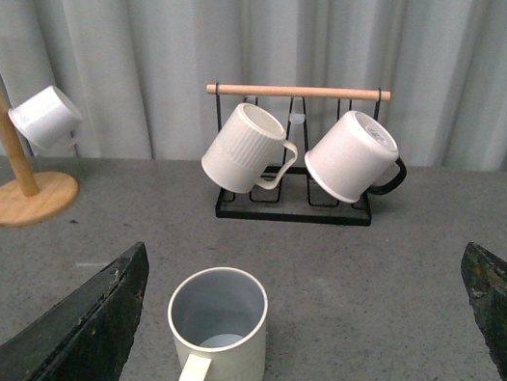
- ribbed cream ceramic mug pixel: x=218, y=320
